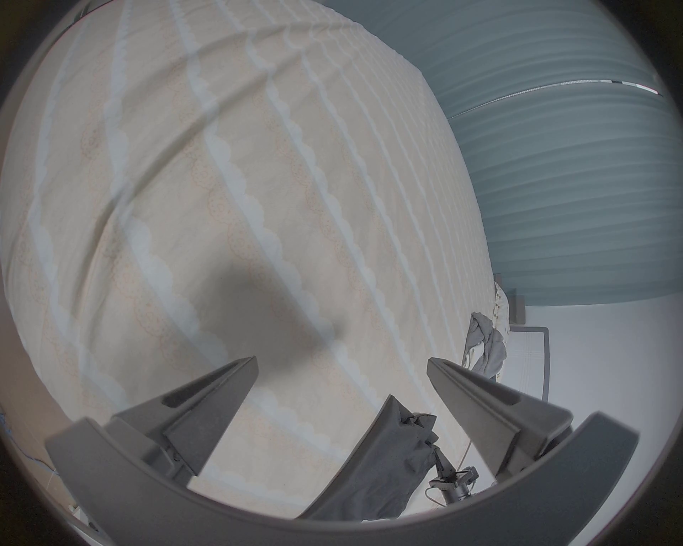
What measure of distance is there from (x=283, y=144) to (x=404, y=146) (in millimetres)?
266

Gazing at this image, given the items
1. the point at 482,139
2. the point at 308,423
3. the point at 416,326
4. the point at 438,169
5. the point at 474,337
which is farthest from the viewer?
the point at 482,139

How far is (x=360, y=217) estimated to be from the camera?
20.2 cm

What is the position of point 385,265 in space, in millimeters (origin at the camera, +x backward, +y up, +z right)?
(-227, 10, 57)

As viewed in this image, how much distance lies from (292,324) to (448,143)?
91.5cm

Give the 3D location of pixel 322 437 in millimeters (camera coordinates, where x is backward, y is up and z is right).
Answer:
(-148, -167, -18)

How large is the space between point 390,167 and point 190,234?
0.890ft

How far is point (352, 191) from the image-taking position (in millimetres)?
197

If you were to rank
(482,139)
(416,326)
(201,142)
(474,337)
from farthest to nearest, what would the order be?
1. (482,139)
2. (474,337)
3. (416,326)
4. (201,142)

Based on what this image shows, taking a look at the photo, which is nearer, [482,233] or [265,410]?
[265,410]

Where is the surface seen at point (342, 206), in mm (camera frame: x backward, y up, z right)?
(-185, 69, 2)

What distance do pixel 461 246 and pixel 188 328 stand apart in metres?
0.62

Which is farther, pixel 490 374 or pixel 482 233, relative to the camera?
pixel 482 233

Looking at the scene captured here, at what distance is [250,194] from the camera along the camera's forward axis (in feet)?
0.41

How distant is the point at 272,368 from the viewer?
12.8 cm

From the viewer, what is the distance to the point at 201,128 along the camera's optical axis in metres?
0.10

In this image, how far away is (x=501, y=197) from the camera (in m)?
1.01

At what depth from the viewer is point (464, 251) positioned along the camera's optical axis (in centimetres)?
51.3

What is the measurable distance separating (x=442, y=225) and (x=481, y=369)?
0.46 m

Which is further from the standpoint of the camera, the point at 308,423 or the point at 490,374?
the point at 490,374

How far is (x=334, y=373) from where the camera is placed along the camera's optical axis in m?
0.17

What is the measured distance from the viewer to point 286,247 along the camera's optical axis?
14.3 cm

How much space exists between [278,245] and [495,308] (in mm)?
1418
